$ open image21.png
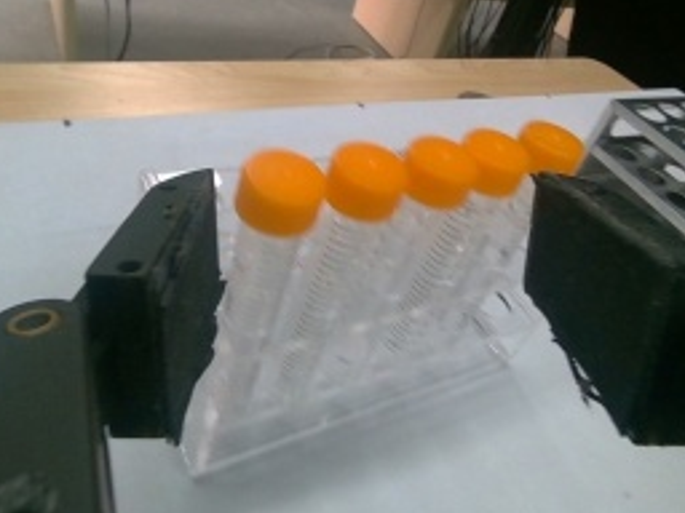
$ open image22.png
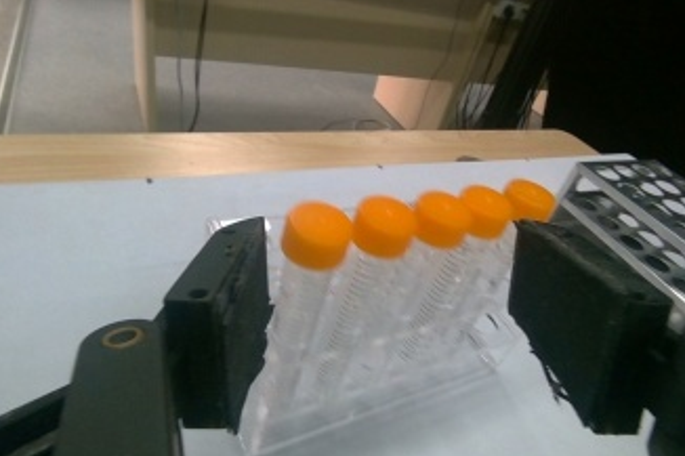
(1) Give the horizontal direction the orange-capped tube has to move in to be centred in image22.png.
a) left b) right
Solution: a
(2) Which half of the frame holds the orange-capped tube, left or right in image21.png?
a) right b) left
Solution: a
